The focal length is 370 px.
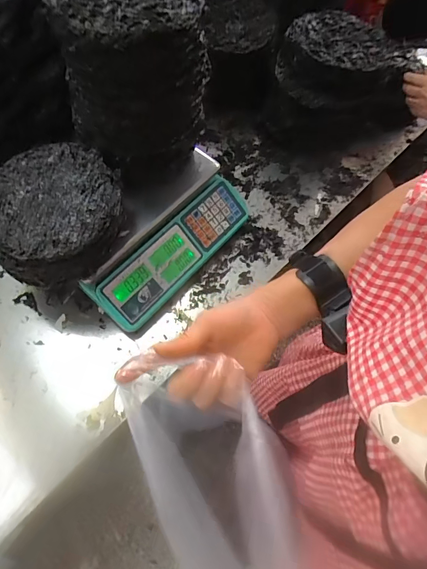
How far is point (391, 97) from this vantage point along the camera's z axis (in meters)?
0.804

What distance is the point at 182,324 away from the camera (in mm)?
662

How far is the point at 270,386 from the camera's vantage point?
0.587 m

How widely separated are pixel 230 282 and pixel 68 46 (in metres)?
0.441

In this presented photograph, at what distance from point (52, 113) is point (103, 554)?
1133 millimetres

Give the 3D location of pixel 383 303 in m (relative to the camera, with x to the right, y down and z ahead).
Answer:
(0.127, 0.014, 0.282)

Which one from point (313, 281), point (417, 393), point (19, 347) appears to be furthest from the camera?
point (19, 347)

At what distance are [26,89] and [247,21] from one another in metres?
0.492

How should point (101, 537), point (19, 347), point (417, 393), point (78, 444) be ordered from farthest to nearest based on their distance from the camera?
point (101, 537) > point (19, 347) > point (78, 444) > point (417, 393)

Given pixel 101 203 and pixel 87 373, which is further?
pixel 87 373

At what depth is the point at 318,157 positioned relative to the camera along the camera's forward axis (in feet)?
2.743

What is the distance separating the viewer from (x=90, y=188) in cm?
54.2

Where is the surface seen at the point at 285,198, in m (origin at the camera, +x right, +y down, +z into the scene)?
(0.152, -0.182, 0.785)

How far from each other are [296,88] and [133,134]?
369 millimetres

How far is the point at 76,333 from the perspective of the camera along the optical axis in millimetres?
644

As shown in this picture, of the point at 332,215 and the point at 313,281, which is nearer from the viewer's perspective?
the point at 313,281

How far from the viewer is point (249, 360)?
35.3 cm

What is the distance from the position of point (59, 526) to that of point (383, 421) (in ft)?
3.690

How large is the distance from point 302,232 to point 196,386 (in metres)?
0.514

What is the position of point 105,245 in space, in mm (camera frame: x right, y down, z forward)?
(-161, -58, 549)

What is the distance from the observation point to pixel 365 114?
0.781m

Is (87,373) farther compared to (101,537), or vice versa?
(101,537)

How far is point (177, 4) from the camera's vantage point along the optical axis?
459mm
